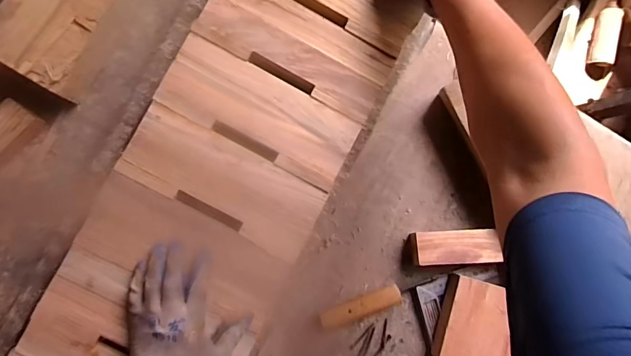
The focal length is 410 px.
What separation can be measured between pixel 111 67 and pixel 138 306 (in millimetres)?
341

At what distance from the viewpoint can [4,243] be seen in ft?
1.894

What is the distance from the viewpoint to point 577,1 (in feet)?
4.519

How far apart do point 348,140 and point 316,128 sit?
0.045 metres

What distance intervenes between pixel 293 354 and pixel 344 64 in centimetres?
43.1

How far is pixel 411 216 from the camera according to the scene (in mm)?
639

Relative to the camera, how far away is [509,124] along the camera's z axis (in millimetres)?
358

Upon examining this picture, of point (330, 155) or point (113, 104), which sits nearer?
point (330, 155)

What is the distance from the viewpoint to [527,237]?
297mm

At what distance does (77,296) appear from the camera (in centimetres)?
48.7

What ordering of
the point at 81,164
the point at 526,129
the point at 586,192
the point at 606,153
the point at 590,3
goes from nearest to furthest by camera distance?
1. the point at 586,192
2. the point at 526,129
3. the point at 81,164
4. the point at 606,153
5. the point at 590,3

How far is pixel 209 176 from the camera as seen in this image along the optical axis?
51.8cm

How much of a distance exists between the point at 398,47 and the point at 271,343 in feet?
1.526

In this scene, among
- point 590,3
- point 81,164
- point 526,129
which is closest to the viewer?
point 526,129

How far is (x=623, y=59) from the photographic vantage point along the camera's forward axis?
1.226m

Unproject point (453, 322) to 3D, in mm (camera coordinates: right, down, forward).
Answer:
(201, 210, 595)

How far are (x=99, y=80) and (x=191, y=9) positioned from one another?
0.554 ft

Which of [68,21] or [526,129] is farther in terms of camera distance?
[68,21]

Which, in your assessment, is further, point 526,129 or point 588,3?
point 588,3

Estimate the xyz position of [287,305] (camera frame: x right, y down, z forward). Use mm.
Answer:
(-42, 192, 617)

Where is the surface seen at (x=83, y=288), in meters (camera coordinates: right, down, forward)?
(-0.277, 0.132, 0.487)

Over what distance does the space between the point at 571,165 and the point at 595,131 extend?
46.7cm

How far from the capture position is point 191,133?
0.518m
